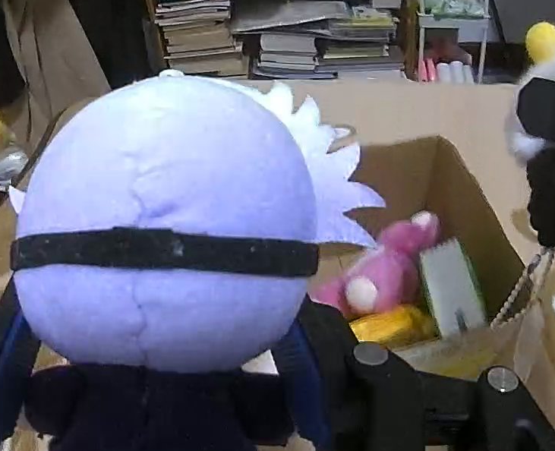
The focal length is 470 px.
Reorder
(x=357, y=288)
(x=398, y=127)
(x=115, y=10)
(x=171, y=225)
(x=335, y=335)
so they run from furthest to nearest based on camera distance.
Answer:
(x=115, y=10), (x=398, y=127), (x=357, y=288), (x=335, y=335), (x=171, y=225)

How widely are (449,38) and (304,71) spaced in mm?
484

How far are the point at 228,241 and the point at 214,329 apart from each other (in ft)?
0.05

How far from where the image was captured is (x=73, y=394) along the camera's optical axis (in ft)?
0.28

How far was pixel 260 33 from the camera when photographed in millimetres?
1148

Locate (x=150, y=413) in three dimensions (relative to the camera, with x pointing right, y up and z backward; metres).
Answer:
(-0.021, -0.036, -0.081)

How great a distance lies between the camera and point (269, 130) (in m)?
0.09

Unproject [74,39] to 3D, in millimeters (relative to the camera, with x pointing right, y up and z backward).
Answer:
(-491, 456, -1012)

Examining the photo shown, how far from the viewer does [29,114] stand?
1.05 metres

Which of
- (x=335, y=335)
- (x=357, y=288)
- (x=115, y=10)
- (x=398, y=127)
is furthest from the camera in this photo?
(x=115, y=10)

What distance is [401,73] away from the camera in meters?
1.22

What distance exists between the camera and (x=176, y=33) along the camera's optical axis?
109.5 centimetres

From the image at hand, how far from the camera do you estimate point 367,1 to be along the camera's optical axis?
1.15 metres

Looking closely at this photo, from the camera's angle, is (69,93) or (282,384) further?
(69,93)

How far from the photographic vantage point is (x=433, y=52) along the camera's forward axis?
1.26 metres

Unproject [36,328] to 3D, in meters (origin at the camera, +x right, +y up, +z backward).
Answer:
(-0.045, -0.022, -0.081)

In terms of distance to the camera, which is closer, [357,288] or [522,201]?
[357,288]

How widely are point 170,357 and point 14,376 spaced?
3.2 cm

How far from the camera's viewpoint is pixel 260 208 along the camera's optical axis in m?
0.08

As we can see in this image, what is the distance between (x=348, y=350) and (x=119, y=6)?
4.069ft

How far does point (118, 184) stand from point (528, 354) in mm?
327

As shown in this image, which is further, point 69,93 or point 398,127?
point 69,93

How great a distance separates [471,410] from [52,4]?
116.7 cm
